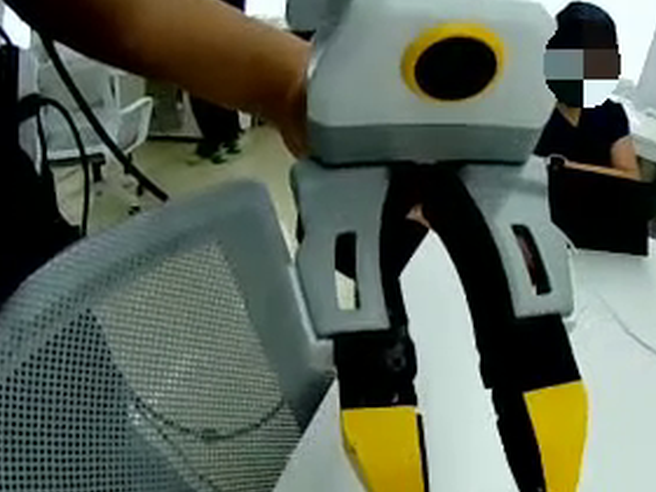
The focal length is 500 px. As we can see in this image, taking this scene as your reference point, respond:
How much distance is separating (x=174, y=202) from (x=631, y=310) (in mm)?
474

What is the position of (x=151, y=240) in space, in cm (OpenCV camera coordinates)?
(-10.3, -0.9, 27.7)

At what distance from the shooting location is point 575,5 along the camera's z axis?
94.0 cm

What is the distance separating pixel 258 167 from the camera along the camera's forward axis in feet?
10.177

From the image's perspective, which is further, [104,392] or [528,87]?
[104,392]

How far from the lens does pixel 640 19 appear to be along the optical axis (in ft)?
11.183

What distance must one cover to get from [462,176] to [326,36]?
0.064 m

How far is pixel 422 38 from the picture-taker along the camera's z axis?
0.396ft

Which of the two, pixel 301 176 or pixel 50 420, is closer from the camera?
pixel 301 176

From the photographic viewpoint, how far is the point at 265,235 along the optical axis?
33.2cm

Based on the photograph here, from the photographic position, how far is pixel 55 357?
22.7 cm

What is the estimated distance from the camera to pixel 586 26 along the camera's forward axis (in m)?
0.900

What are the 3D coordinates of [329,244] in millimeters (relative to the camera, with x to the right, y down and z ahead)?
(0, 0, 151)

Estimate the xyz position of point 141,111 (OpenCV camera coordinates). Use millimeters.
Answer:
(-942, -703, 2277)

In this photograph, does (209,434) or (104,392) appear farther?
(209,434)

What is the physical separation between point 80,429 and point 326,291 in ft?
0.595

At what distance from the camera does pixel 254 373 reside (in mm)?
335

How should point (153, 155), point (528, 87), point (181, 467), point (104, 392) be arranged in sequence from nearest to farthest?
point (528, 87)
point (104, 392)
point (181, 467)
point (153, 155)

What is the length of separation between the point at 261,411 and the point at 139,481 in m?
0.106

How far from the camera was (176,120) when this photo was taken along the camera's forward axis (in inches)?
141.58

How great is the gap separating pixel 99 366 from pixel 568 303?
234 mm

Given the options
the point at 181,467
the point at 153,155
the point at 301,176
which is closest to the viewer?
the point at 301,176

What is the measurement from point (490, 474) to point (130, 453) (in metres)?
0.230
